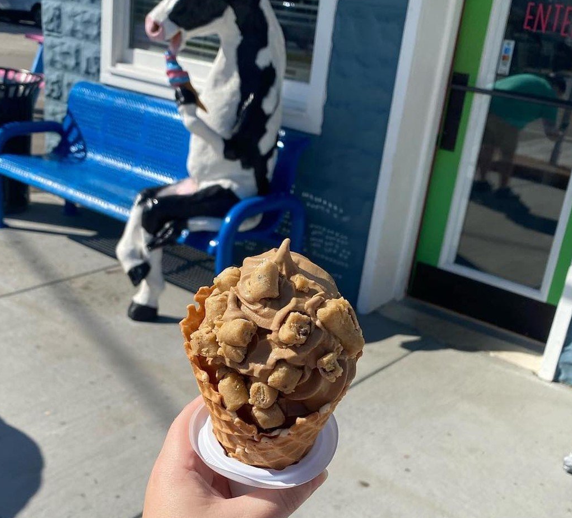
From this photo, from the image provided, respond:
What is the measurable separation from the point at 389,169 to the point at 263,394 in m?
3.01

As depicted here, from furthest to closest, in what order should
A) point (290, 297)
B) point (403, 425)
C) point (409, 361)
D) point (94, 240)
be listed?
1. point (94, 240)
2. point (409, 361)
3. point (403, 425)
4. point (290, 297)

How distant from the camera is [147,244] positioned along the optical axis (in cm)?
401

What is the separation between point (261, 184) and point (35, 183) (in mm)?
1872

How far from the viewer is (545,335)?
4249mm

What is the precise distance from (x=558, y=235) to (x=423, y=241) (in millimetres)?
906

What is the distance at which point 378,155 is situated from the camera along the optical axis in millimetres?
4193

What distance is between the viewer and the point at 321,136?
4.45 m

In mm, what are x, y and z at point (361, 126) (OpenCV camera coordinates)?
(478, -834, 4247)

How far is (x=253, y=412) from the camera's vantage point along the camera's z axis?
138 cm

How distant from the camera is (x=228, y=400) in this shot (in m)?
1.38

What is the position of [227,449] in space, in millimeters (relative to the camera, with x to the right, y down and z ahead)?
(-132, 433, 1550)

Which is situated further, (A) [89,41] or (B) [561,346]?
(A) [89,41]

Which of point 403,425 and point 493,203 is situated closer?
point 403,425

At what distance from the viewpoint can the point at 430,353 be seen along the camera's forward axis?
13.3 ft

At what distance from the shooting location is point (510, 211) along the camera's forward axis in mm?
4296

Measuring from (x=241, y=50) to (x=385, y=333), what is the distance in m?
1.94

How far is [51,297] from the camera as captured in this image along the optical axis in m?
4.29

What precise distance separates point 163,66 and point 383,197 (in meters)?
2.31

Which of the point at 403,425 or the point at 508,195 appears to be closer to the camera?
the point at 403,425

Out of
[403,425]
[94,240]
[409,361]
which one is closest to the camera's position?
[403,425]

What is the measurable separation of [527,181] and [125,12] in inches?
140

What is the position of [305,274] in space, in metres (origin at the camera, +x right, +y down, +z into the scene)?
(0.04, 0.03, 1.40)
